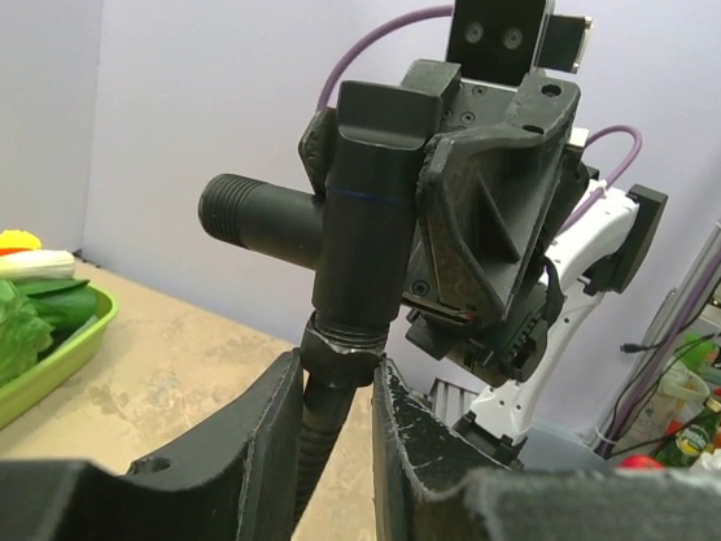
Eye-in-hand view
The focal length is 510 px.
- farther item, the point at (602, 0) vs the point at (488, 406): the point at (602, 0)
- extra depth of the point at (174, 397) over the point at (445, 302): 0.52 meters
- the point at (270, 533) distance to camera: 0.09 meters
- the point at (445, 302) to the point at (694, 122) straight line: 0.72 meters
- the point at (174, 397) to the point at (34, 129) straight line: 0.49 meters
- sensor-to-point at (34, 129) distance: 0.80 meters
